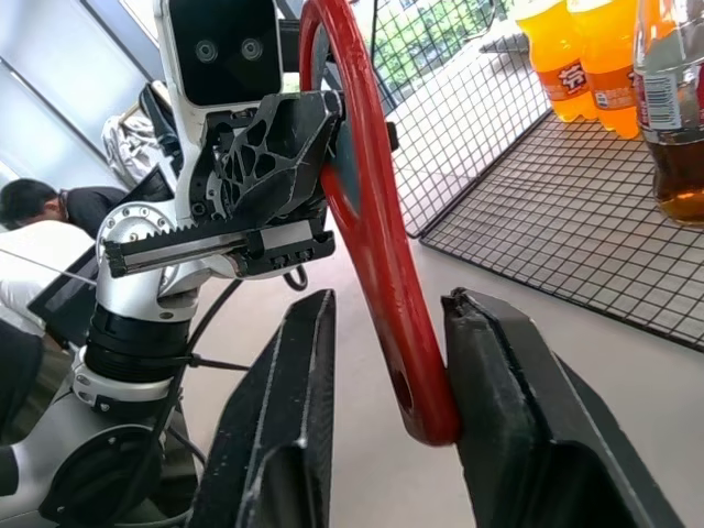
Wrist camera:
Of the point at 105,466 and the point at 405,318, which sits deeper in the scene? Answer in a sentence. The more distant is the point at 105,466.
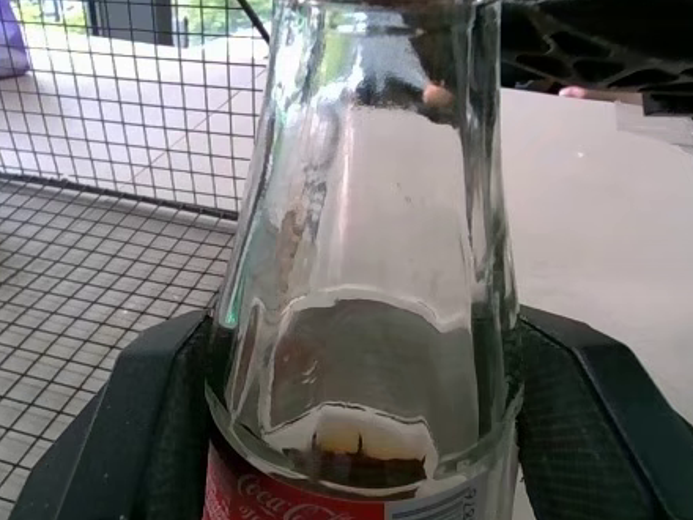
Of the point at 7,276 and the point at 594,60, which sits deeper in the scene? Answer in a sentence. The more distant is the point at 7,276.
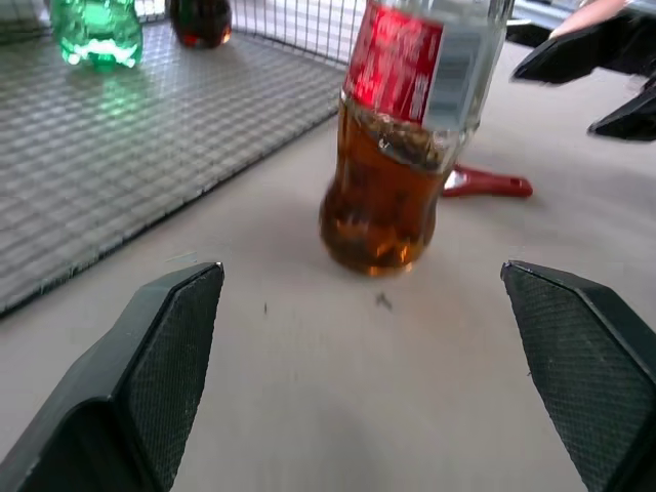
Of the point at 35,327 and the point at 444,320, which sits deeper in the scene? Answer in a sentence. The more distant is the point at 444,320.
